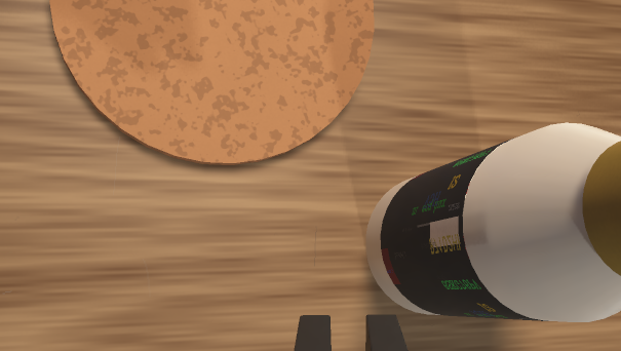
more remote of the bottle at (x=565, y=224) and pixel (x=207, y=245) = pixel (x=207, y=245)
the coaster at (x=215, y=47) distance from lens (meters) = 0.254
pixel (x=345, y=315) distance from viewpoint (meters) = 0.256
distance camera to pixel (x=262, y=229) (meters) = 0.253
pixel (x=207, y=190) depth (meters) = 0.251
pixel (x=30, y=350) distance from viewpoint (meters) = 0.231
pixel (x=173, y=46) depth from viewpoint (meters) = 0.251
